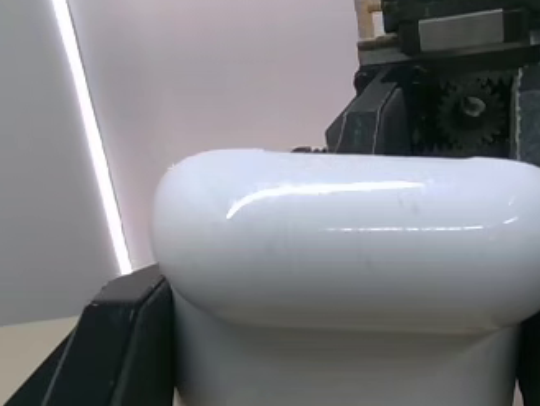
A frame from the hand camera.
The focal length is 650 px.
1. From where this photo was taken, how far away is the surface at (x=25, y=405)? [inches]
2.6
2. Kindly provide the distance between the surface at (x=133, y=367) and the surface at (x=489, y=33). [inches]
4.5
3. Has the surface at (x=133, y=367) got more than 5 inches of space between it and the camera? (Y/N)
N
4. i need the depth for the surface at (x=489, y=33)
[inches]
5.8
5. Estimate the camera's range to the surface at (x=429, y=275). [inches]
2.9
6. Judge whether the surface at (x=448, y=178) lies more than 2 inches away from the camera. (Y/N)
Y
